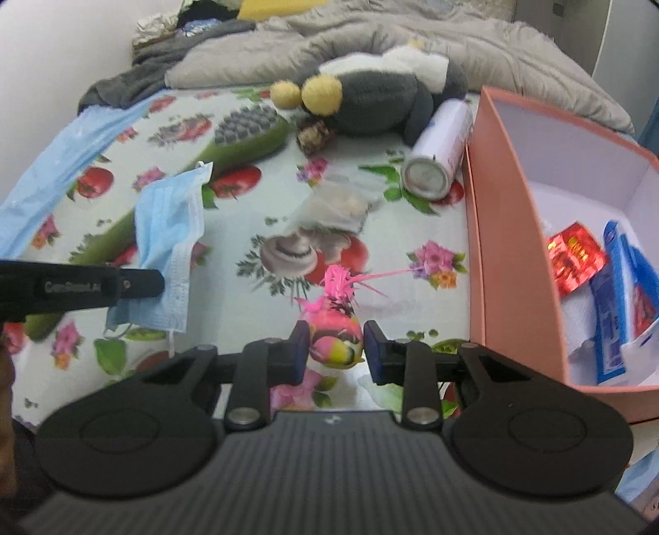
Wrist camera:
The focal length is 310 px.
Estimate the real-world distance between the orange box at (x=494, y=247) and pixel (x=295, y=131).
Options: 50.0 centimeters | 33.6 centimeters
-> 33.6 centimeters
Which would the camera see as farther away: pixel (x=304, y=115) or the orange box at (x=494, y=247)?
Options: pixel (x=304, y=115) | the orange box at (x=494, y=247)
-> pixel (x=304, y=115)
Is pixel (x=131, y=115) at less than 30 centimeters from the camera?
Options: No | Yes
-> No
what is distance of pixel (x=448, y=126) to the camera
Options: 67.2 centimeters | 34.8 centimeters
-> 34.8 centimeters
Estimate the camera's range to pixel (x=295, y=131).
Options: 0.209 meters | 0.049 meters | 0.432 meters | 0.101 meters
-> 0.432 meters
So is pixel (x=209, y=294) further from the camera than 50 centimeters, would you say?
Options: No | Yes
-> No
